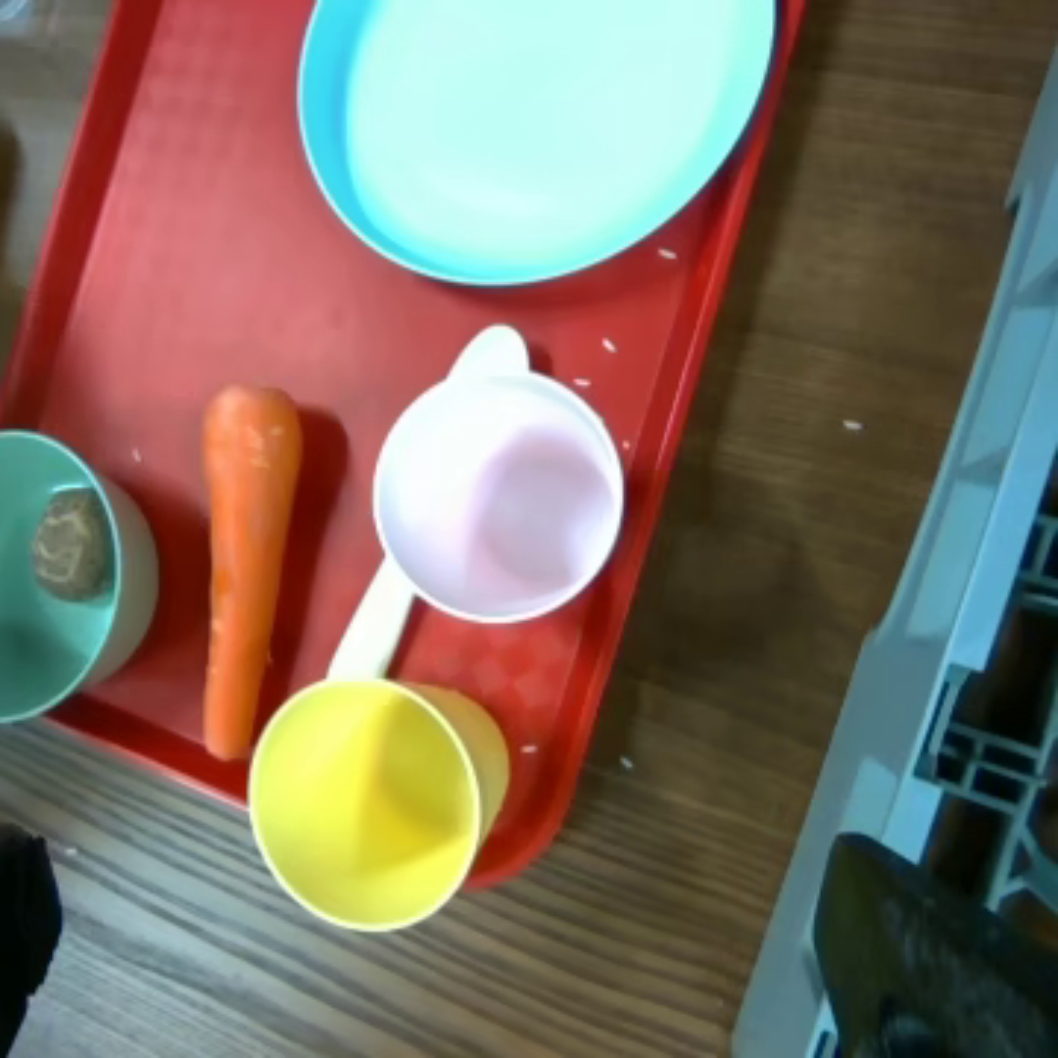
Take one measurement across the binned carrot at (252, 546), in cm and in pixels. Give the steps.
True span ≈ 13.4 cm
Edges: (252, 389), (252, 724)
Span in pixels = 724 - 389 = 335 px
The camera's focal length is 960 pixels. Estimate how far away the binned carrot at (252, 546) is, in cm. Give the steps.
Distance = focal length * true span / span in pixels = 960 * 13.4 / 335 = 38.4 cm
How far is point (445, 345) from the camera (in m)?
0.383
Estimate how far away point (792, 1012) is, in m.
0.268
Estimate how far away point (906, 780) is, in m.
0.230
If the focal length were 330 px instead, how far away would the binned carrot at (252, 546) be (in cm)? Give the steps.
Distance = focal length * true span / span in pixels = 330 * 13.4 / 335 = 13.2 cm
